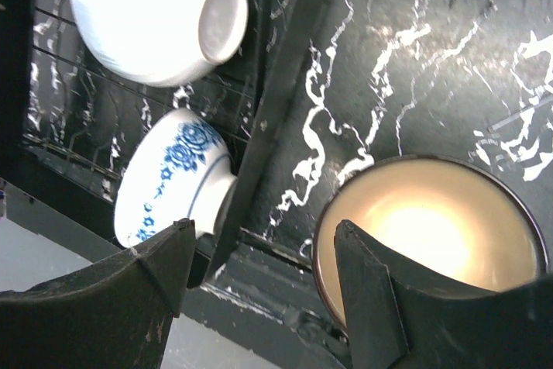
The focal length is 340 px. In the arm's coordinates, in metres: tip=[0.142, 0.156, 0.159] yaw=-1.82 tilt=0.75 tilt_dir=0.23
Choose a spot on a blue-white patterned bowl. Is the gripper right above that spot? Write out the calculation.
Blue-white patterned bowl: pixel (177, 181)
Spot straight below the gripper: (337, 170)
Offset right in the picture: about -0.083 m
Offset up in the picture: about 0.005 m, ignoring height (the point only appears below the landing spot because of the viewpoint)
Picture right, in the arm's axes = (cos(yaw), sin(yaw)) = (cos(-1.82), sin(-1.82)) = (-0.247, -0.969)
Picture up, in the arm's axes = (-sin(yaw), cos(yaw)) = (0.969, -0.247)
Move = offset right * picture right + offset up * picture up = -0.083 * (-0.247, -0.969) + 0.005 * (0.969, -0.247) = (0.025, 0.079) m
Target = tip + move = (0.142, 0.156) + (0.025, 0.079) = (0.167, 0.235) m
Distance to move = sqrt(0.025^2 + 0.079^2) = 0.083 m
Lined up (within 0.02 m)? 0.083 >= 0.02, so no
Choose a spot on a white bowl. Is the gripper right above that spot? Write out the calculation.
White bowl: pixel (159, 39)
Spot straight below the gripper: (337, 170)
Offset right in the picture: about -0.085 m
Offset up in the picture: about 0.091 m
Picture right, in the arm's axes = (cos(yaw), sin(yaw)) = (cos(-1.82), sin(-1.82)) = (-0.247, -0.969)
Picture up, in the arm's axes = (-sin(yaw), cos(yaw)) = (0.969, -0.247)
Move = offset right * picture right + offset up * picture up = -0.085 * (-0.247, -0.969) + 0.091 * (0.969, -0.247) = (0.109, 0.060) m
Target = tip + move = (0.142, 0.156) + (0.109, 0.060) = (0.251, 0.216) m
Distance to move = sqrt(0.109^2 + 0.060^2) = 0.124 m
Lined up (within 0.02 m)? 0.124 >= 0.02, so no
